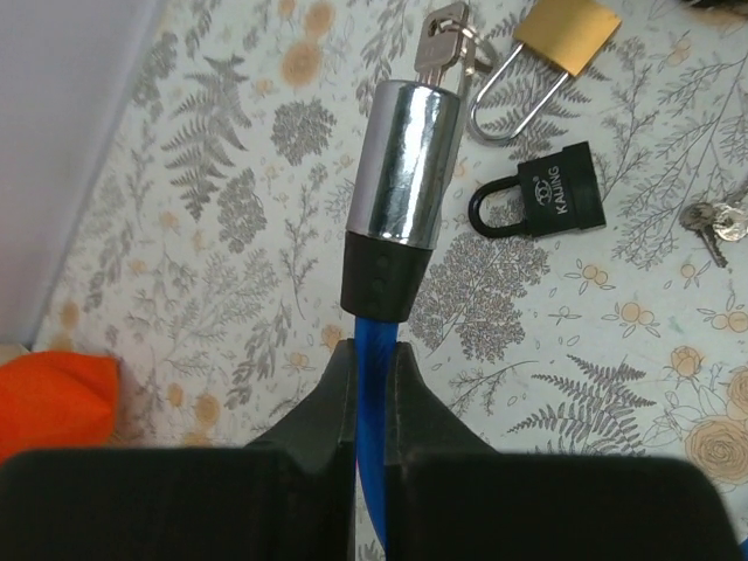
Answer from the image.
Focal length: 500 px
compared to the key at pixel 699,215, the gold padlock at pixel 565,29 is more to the left in this shot.
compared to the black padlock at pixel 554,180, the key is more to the right in this shot.
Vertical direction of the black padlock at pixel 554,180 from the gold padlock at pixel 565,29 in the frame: down
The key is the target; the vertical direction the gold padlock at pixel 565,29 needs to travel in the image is down.
